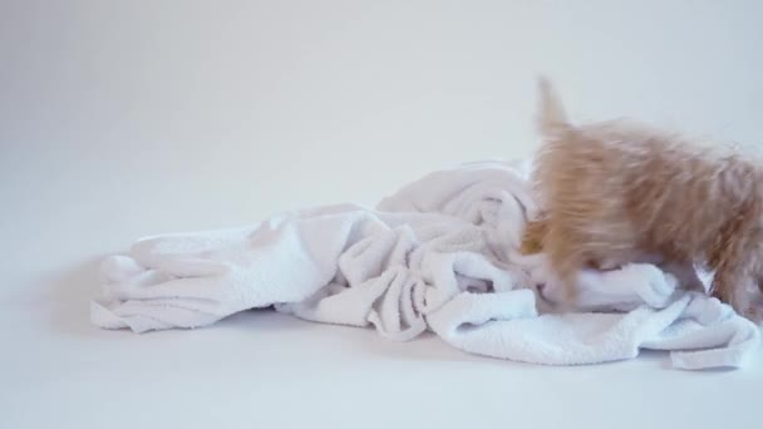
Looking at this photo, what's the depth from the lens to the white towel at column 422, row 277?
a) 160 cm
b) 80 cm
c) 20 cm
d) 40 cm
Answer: a
